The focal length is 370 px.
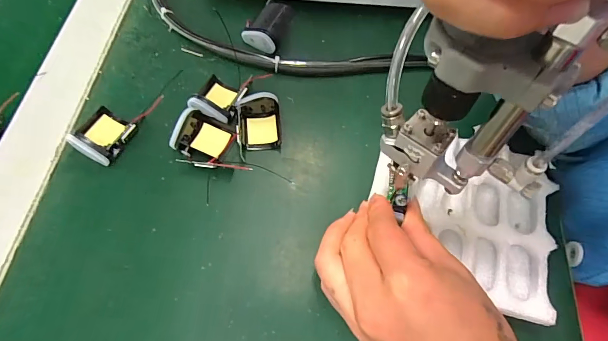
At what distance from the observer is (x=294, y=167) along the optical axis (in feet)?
0.988

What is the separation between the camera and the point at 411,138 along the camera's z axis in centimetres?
19.2

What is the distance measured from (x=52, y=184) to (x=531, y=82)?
0.312 m

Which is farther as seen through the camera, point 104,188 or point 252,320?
point 104,188

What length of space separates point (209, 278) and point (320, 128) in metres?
0.150

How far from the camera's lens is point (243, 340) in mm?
244

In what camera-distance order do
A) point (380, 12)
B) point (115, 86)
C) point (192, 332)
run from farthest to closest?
point (380, 12)
point (115, 86)
point (192, 332)

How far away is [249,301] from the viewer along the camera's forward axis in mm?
254

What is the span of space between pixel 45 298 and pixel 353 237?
20.6 cm

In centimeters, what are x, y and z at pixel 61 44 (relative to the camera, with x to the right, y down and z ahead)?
(-22.1, -11.5, 34.0)

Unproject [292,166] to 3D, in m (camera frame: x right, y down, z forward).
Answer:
(-0.010, -0.003, 0.302)

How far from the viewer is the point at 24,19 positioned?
0.417 m

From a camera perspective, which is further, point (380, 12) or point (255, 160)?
point (380, 12)

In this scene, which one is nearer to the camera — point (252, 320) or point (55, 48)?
point (252, 320)

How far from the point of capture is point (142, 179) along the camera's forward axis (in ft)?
0.951

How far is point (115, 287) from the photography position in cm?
25.3

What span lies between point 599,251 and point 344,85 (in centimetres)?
23.3

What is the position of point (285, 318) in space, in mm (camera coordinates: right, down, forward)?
(-13, 99, 250)

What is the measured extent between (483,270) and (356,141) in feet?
0.445

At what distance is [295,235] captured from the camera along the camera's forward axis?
0.276 meters

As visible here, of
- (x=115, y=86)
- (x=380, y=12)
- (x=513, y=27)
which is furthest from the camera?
(x=380, y=12)

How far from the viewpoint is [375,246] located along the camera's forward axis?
0.687 feet

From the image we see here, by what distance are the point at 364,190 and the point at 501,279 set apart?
0.110 m
